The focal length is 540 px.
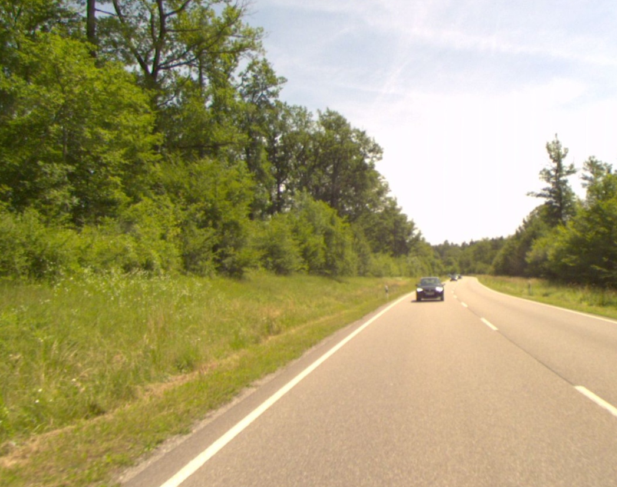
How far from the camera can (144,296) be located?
55.3ft

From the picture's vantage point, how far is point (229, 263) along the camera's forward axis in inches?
1066

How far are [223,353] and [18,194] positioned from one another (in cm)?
1583

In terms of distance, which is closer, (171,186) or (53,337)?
(53,337)

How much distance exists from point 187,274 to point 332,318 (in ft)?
21.6

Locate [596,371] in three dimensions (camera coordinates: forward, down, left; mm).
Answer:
(8140, 2127, -4813)

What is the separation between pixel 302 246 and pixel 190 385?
32004 mm

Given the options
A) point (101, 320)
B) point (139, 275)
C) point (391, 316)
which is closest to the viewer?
point (101, 320)

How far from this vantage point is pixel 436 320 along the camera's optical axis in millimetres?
19135

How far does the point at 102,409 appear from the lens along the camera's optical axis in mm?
7862

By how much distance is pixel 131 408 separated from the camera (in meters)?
8.17

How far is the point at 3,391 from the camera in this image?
7318 mm

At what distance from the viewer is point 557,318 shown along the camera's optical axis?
1772cm

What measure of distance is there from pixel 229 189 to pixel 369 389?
70.1 ft

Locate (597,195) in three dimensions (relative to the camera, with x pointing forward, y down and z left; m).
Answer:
(36.34, -3.50, -21.10)

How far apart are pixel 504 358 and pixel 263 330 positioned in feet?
24.1

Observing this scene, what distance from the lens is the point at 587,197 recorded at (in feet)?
119

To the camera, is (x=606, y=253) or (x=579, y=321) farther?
(x=606, y=253)

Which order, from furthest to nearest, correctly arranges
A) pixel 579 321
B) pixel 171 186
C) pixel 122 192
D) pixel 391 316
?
pixel 171 186 → pixel 122 192 → pixel 391 316 → pixel 579 321

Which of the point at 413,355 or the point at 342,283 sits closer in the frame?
the point at 413,355

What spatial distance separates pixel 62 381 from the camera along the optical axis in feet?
28.6

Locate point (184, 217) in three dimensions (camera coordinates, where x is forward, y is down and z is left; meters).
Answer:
(26.01, -1.09, 5.35)

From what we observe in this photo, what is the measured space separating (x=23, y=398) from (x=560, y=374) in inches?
295
